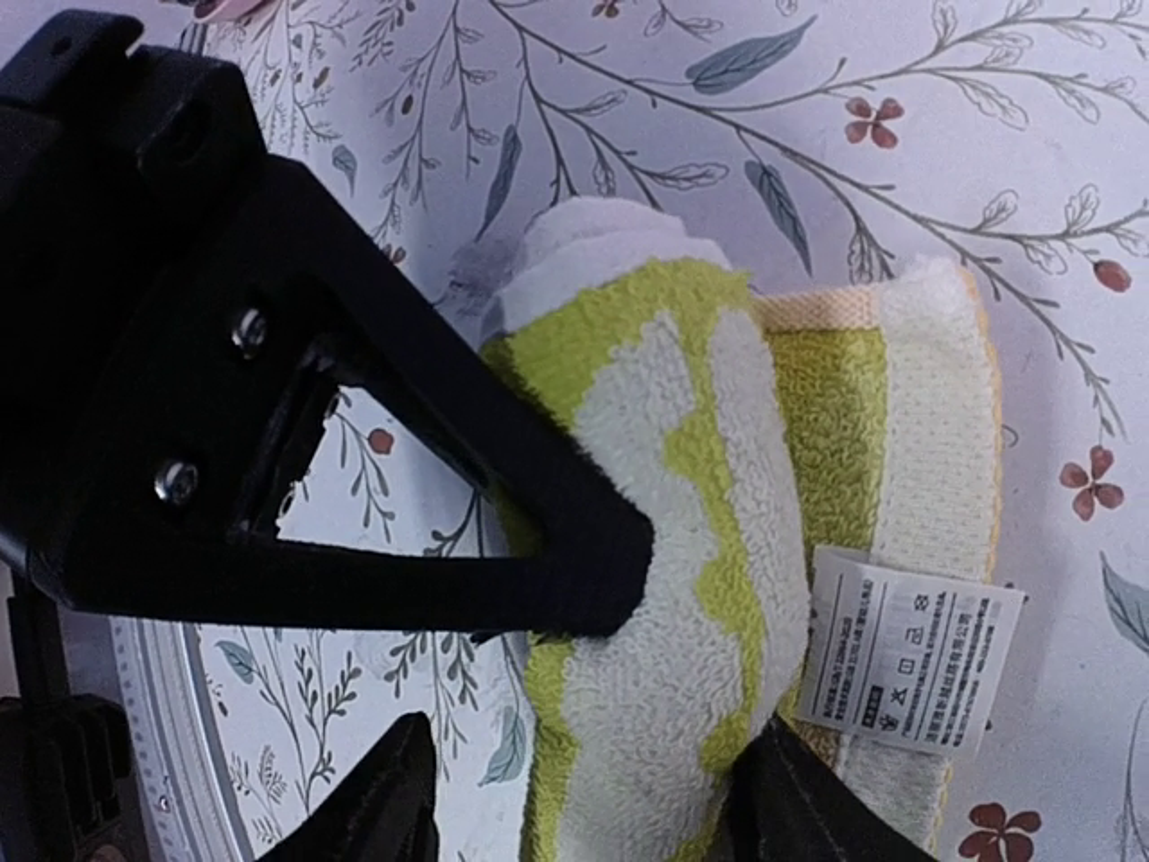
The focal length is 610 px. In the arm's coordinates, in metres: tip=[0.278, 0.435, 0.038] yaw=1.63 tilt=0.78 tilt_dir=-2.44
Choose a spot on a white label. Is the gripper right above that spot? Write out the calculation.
White label: at (907, 647)
Spot straight below the gripper: (658, 695)
Offset right in the image ~ 0.050 m
Offset up in the image ~ 0.013 m
Image right, in the arm's axes = (cos(yaw), sin(yaw)) = (cos(1.63), sin(1.63)) = (-0.059, 0.998)
Image up, in the arm's axes = (-sin(yaw), cos(yaw)) = (-0.998, -0.059)
Move = offset right * image right + offset up * image up = 0.050 * (-0.059, 0.998) + 0.013 * (-0.998, -0.059) = (-0.016, 0.049) m
Target = tip + move = (0.278, 0.435) + (-0.016, 0.049) = (0.262, 0.484) m
Distance to move = sqrt((-0.016)**2 + 0.049**2) = 0.052 m
Lined up (within 0.02 m)? 0.052 >= 0.02, so no
